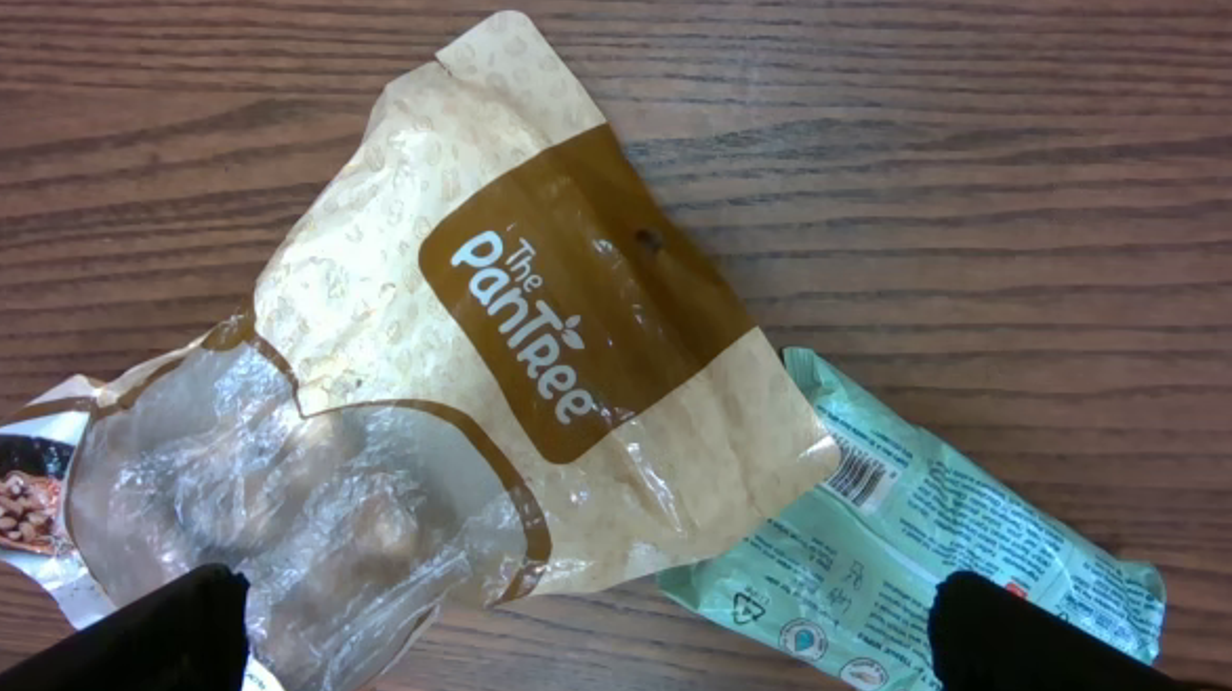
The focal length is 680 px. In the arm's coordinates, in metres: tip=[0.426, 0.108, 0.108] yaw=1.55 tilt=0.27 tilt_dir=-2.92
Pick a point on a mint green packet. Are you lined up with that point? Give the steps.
Mint green packet: pixel (928, 547)
Spot straight below the gripper: (627, 445)
Gap right in the image: about 0.079 m
Gap up in the image: about -0.029 m
Image right, in the arm's axes = (cos(yaw), sin(yaw)) = (cos(1.55), sin(1.55)) = (0.021, 1.000)
Image up, in the arm's axes = (-sin(yaw), cos(yaw)) = (-1.000, 0.021)
Move = gap right * image right + gap up * image up = 0.079 * (0.021, 1.000) + (-0.029) * (-1.000, 0.021) = (0.031, 0.078) m
Target = tip + move = (0.426, 0.108) + (0.031, 0.078) = (0.457, 0.186) m
Distance to move = sqrt(0.031^2 + 0.078^2) = 0.084 m
Lined up (within 0.02 m)? 0.084 >= 0.02, so no
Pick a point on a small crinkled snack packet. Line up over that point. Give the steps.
Small crinkled snack packet: pixel (15, 494)
Spot straight below the gripper: (627, 445)
Gap right in the image: about -0.179 m
Gap up in the image: about -0.023 m
Image right, in the arm's axes = (cos(yaw), sin(yaw)) = (cos(1.55), sin(1.55)) = (0.021, 1.000)
Image up, in the arm's axes = (-sin(yaw), cos(yaw)) = (-1.000, 0.021)
Move = gap right * image right + gap up * image up = -0.179 * (0.021, 1.000) + (-0.023) * (-1.000, 0.021) = (0.019, -0.179) m
Target = tip + move = (0.426, 0.108) + (0.019, -0.179) = (0.445, -0.071) m
Distance to move = sqrt(0.019^2 + (-0.179)^2) = 0.180 m
Lined up before the move (within 0.02 m)? 0.180 >= 0.02, so no
